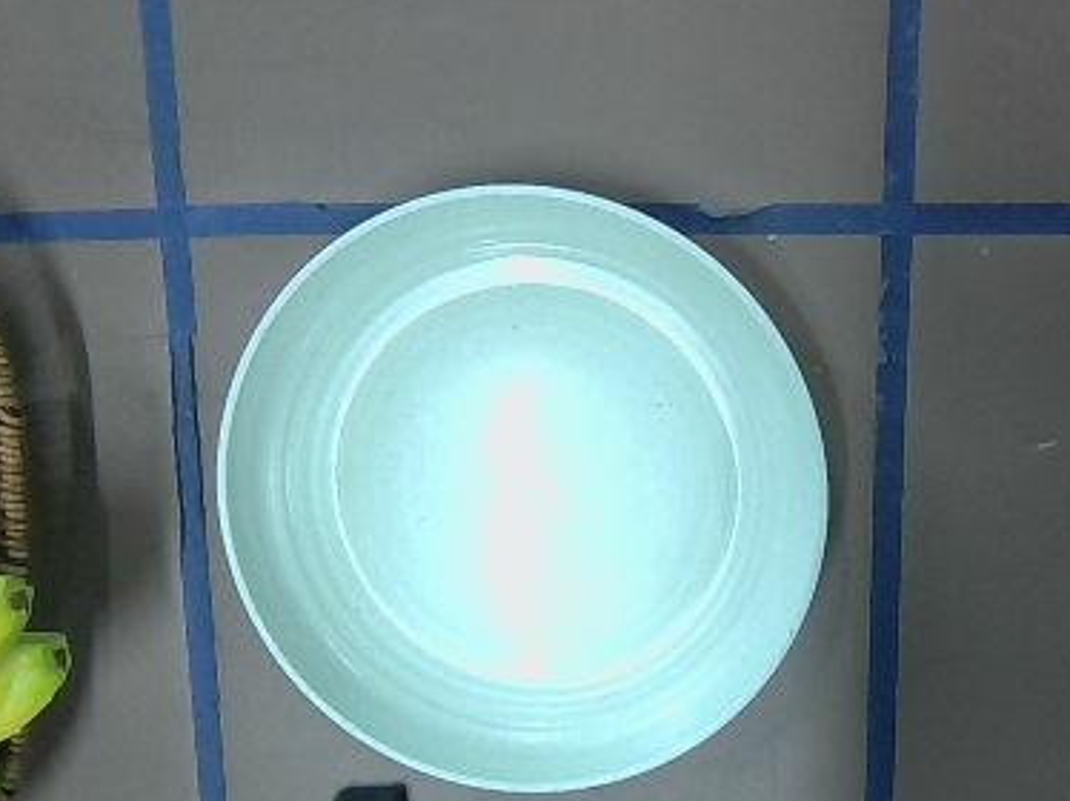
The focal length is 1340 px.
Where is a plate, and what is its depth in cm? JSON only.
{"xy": [527, 482], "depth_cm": 44.3}
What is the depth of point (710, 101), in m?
0.422
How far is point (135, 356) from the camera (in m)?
0.448
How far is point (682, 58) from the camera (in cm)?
42.0
